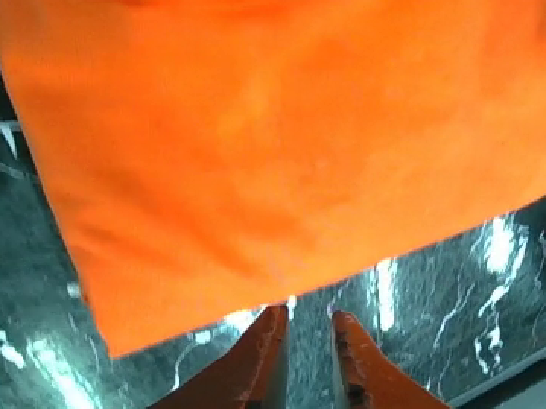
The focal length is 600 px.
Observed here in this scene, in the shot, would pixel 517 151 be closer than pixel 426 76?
No

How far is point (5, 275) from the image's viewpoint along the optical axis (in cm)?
18.8

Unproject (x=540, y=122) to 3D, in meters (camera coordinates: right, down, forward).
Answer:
(0.104, -0.032, 0.225)

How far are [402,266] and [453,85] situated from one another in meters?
0.099

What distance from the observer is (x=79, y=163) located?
159mm

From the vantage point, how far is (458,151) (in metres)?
0.211

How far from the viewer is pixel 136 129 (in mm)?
160

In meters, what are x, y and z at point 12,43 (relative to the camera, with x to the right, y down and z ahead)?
(-0.058, -0.036, 0.140)

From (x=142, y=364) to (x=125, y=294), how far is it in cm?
6.3

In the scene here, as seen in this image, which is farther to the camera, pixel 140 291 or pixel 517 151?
pixel 517 151

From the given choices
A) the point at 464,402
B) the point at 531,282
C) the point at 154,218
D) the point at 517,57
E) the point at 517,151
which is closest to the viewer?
the point at 154,218

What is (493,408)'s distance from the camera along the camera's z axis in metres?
0.388

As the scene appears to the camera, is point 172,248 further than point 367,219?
No

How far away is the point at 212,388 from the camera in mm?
90

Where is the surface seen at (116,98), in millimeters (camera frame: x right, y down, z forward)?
(-39, -26, 153)

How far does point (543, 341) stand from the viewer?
1.212 ft

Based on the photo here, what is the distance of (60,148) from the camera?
0.156m

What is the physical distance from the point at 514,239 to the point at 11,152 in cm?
23.4

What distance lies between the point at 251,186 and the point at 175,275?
0.036m

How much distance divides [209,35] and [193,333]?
126mm

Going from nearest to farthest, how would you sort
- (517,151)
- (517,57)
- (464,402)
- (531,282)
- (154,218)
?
(154,218), (517,57), (517,151), (531,282), (464,402)

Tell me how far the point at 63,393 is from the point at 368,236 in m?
0.128

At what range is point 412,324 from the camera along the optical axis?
0.295 metres
